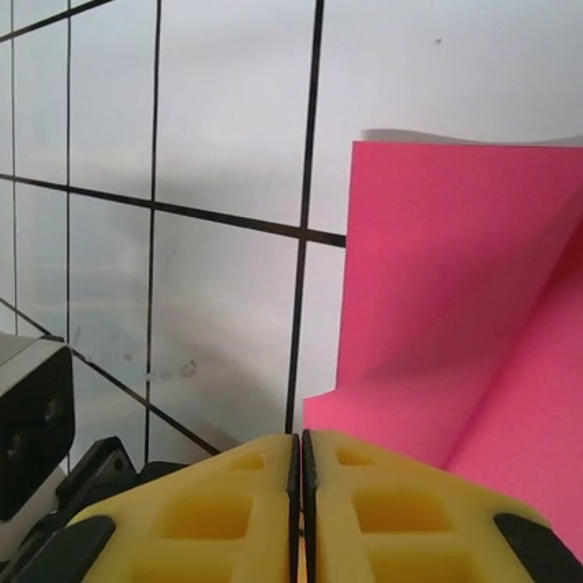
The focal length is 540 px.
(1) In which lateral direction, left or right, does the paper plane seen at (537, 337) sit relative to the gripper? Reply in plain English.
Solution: With respect to the fingers, the paper plane seen at (537, 337) is located on the right.
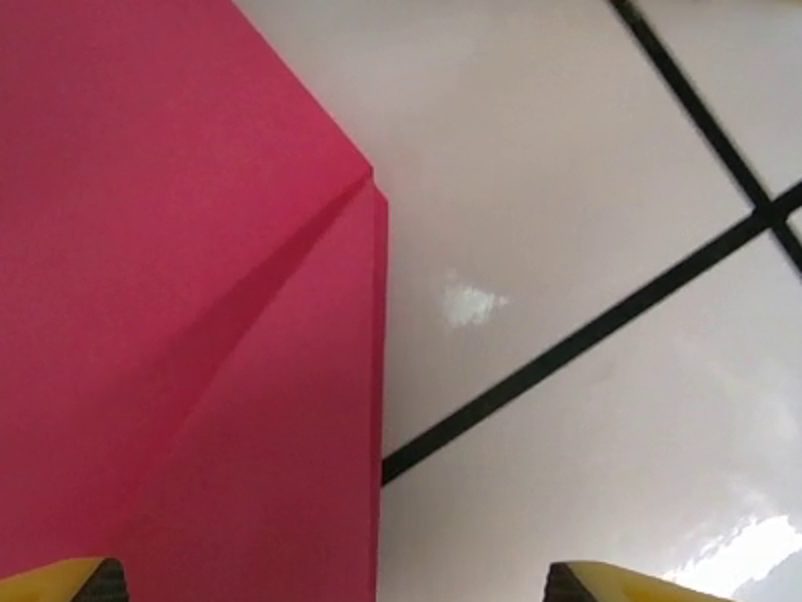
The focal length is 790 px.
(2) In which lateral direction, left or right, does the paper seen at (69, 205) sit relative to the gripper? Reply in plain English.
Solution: With respect to the fingers, the paper seen at (69, 205) is located on the left.
